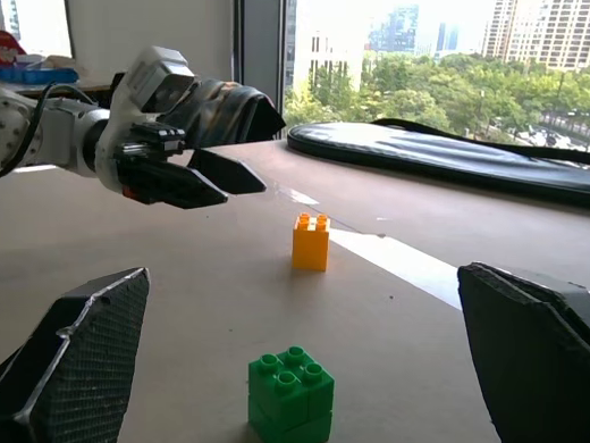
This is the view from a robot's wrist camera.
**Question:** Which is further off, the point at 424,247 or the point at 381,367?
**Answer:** point at 424,247

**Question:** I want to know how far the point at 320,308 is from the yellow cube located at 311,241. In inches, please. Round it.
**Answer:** 3

